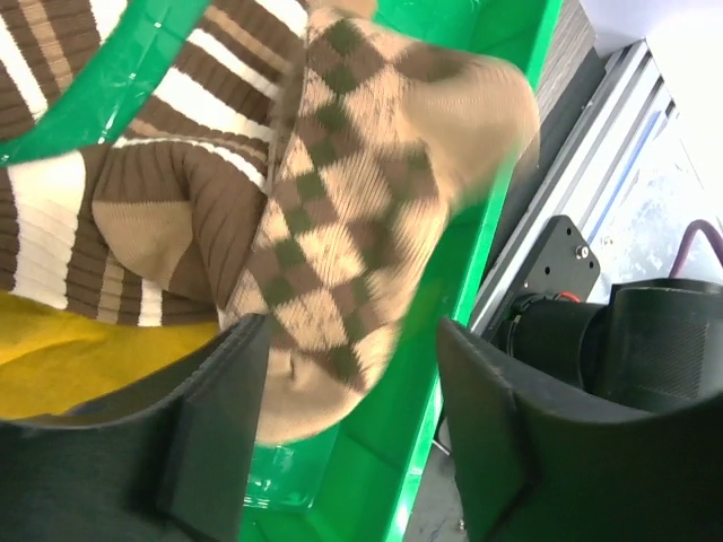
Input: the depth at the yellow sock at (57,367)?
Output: Seen from the camera, the yellow sock at (57,367) lies at a depth of 16.0 centimeters.
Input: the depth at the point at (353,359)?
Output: Seen from the camera, the point at (353,359) lies at a depth of 16.2 centimeters.
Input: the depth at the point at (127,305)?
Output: Seen from the camera, the point at (127,305) lies at a depth of 17.3 centimeters.
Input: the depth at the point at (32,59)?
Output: Seen from the camera, the point at (32,59) lies at a depth of 15.3 centimeters.
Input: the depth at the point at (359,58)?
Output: Seen from the camera, the point at (359,58) lies at a depth of 15.6 centimeters.
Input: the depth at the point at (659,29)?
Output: Seen from the camera, the point at (659,29) lies at a depth of 40.0 centimeters.
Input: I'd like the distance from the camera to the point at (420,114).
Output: The distance from the camera to the point at (420,114) is 15.5 centimeters.
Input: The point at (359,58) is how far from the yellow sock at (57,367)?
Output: The Euclidean distance from the yellow sock at (57,367) to the point at (359,58) measures 15.6 centimeters.
